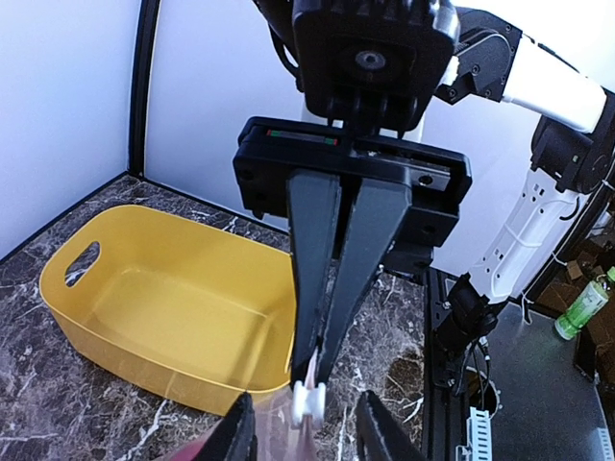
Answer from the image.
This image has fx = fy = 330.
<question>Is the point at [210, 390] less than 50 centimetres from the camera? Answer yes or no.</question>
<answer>Yes</answer>
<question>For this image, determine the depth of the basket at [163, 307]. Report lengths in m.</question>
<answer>Maybe 0.440 metres.</answer>
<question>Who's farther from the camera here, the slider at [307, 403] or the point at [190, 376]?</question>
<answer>Looks like the point at [190, 376].</answer>
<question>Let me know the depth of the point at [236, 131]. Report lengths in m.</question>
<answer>About 0.656 metres from the camera.</answer>
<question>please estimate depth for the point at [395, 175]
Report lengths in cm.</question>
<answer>12.0 centimetres or so.</answer>
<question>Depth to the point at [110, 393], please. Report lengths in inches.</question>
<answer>It's about 12.6 inches away.</answer>
